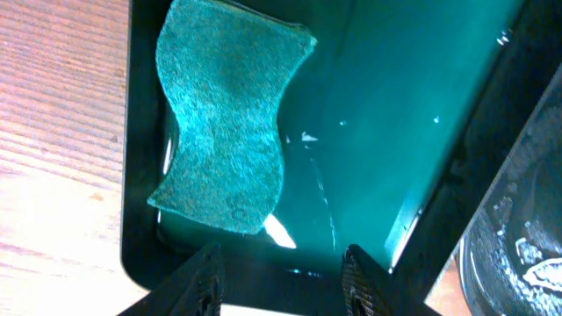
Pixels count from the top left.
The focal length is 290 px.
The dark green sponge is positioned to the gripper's left.
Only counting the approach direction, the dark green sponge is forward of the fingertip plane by 69 millimeters.
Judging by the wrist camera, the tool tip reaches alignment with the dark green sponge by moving up.
